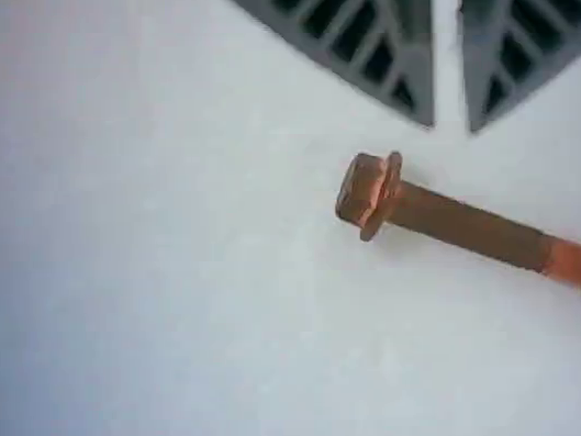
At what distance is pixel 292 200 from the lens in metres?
0.24

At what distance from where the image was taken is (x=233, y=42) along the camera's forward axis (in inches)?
9.31

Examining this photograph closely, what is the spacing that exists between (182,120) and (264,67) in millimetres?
46

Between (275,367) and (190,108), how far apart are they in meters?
0.13

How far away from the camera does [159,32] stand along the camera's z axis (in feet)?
0.78

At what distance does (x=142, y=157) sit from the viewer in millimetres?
241

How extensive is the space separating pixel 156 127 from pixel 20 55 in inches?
2.98

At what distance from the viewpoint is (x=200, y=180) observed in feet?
0.79

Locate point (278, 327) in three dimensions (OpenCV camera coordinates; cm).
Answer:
(-0.6, 5.3, 24.1)

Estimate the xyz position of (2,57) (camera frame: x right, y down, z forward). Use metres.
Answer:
(-0.140, -0.078, 0.243)

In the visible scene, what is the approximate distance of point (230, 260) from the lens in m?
0.24

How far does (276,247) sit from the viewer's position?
0.785 feet

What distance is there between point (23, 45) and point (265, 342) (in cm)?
18.6

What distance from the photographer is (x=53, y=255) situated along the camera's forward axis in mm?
248

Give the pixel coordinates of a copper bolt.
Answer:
(461,224)
